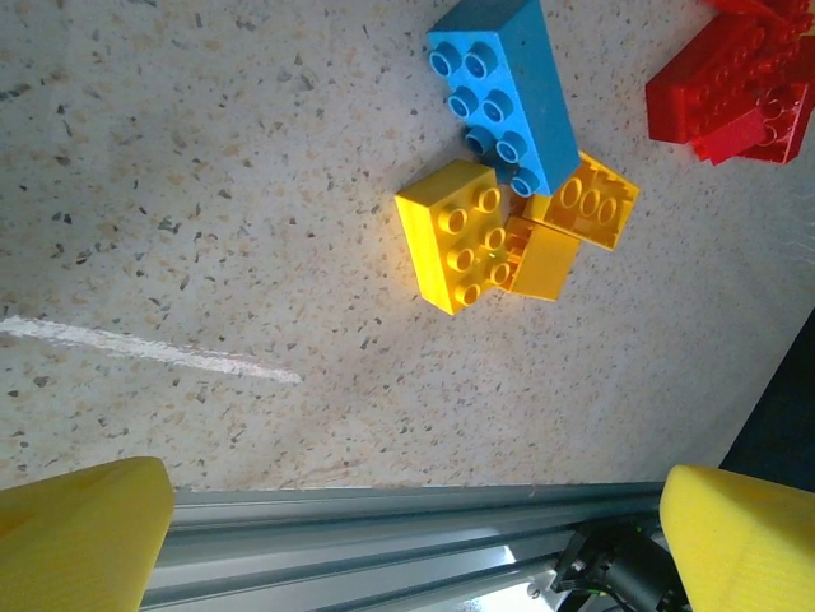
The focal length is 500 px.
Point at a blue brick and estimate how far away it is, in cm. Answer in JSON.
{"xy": [490, 45], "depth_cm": 14.3}
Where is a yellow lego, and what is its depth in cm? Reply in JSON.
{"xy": [451, 209], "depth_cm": 16.6}
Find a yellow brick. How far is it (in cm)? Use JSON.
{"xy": [541, 254], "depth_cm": 21.8}
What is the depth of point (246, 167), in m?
0.142
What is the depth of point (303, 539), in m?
0.225
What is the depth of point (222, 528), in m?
0.193
